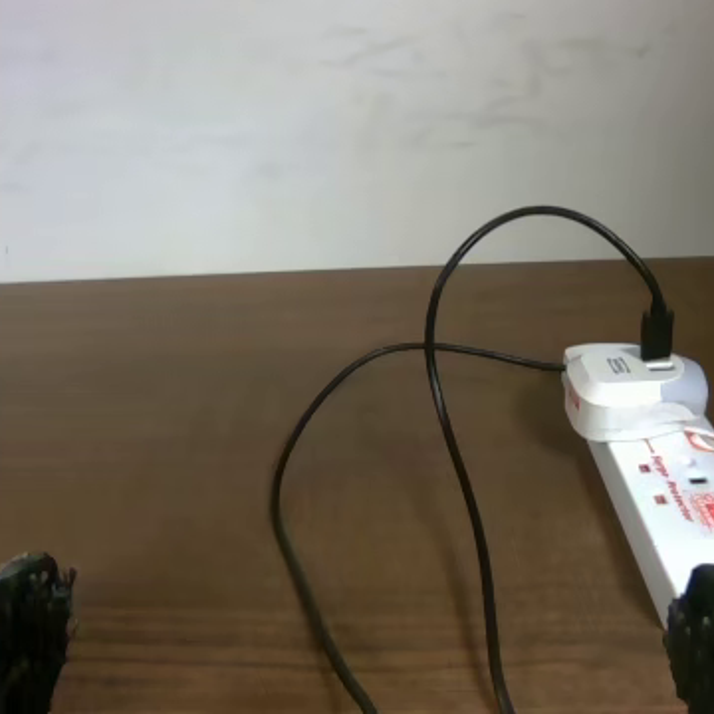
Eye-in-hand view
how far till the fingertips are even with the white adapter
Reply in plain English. 0.168 metres forward.
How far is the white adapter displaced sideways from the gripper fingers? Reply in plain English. Around 0.144 metres right.
